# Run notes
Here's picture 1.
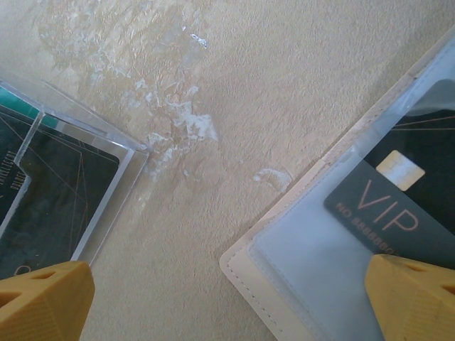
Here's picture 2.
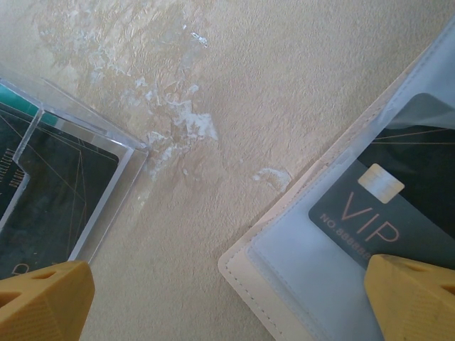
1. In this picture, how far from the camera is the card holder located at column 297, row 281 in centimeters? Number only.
10.5
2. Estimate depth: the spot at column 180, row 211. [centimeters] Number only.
12.6
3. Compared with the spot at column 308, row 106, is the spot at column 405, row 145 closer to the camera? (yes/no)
yes
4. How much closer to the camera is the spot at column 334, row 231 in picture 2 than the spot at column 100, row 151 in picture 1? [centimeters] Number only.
2.4
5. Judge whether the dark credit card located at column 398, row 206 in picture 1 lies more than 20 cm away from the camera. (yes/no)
no
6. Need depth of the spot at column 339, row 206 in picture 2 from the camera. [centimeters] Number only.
9.8
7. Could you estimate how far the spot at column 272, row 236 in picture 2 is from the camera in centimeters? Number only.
11.0
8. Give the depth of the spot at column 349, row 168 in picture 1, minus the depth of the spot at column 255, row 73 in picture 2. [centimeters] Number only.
-2.3
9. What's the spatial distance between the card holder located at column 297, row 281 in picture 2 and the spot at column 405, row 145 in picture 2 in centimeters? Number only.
6.1
